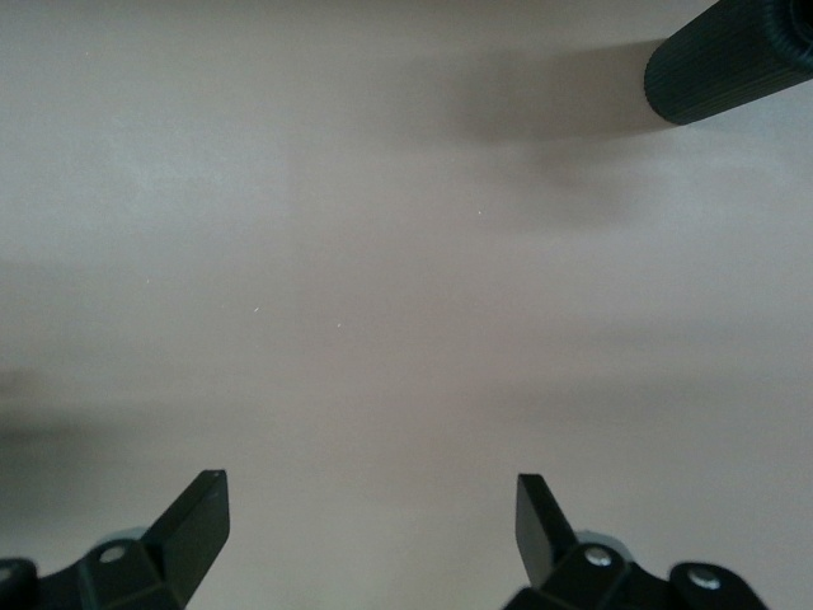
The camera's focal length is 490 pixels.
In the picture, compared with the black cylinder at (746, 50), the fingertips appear lower.
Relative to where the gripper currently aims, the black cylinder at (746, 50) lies 28.2 cm right and 23.7 cm up.
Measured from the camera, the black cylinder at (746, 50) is 38.9 cm away.
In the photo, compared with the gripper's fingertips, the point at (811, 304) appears higher.
